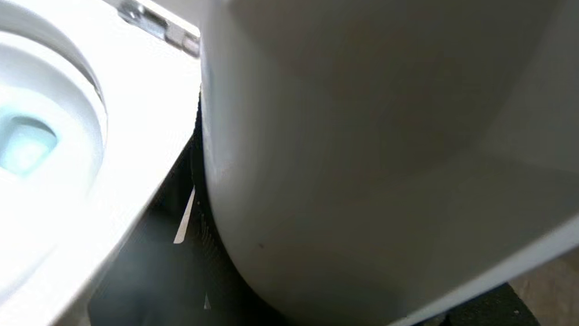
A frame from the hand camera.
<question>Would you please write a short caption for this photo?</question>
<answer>Close view of a white toilet beside a smooth pale surface</answer>
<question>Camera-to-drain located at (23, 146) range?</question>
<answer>46.1 centimetres</answer>
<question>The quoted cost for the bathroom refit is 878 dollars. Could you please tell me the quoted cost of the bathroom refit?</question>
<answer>878 dollars</answer>
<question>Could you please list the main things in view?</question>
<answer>Toilet, metal hinge, large smooth pale object, dark floor area</answer>
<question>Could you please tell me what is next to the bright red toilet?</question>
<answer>The toilet is white, not red; a large smooth pale object is next to it.</answer>
